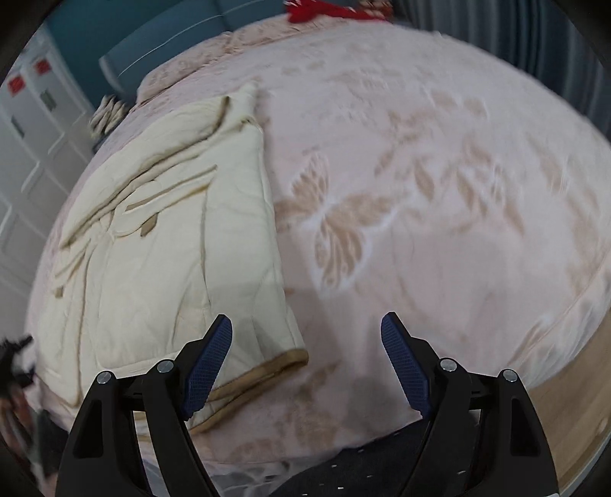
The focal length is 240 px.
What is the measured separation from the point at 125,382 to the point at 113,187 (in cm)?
34.9

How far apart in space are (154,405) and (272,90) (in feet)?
1.569

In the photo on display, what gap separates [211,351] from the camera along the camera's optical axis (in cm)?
8.6

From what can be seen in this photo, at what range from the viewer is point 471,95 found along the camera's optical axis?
24.2cm

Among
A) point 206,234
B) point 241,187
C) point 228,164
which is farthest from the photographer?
point 228,164

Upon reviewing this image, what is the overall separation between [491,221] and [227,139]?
11.04 inches

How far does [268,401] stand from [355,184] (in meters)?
0.174

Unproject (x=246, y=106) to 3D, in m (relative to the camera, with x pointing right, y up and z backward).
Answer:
(-0.085, 0.210, -0.276)

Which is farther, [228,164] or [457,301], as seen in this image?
[228,164]

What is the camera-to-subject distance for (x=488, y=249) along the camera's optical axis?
13.1cm

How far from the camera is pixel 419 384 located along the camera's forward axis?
6.7 centimetres

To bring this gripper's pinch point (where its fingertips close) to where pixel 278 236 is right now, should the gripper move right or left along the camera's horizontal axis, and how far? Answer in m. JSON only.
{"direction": "left", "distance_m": 0.023}

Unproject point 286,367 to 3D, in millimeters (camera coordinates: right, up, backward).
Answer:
(-12, -62, -124)

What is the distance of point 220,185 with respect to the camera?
19.4 cm

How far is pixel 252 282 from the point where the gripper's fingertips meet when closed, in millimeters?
40

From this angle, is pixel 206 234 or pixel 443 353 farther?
pixel 206 234

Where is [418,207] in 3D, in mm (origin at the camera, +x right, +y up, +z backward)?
(83, 37, -161)

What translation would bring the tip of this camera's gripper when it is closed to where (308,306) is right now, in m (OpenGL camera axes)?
(0.000, 0.006, -0.018)

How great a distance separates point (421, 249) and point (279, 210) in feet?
0.378

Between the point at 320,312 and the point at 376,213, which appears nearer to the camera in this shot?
the point at 320,312

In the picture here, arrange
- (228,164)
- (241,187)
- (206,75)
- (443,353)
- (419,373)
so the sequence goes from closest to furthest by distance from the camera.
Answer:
(419,373), (443,353), (241,187), (228,164), (206,75)

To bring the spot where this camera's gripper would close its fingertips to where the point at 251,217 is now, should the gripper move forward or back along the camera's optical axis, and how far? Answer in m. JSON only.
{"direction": "forward", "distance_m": 0.031}

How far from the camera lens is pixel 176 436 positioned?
0.040 metres

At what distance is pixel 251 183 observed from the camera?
0.610 ft

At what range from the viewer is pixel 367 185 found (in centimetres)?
18.4

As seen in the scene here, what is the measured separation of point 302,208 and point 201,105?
25.5 centimetres

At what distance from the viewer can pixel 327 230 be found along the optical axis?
171 millimetres
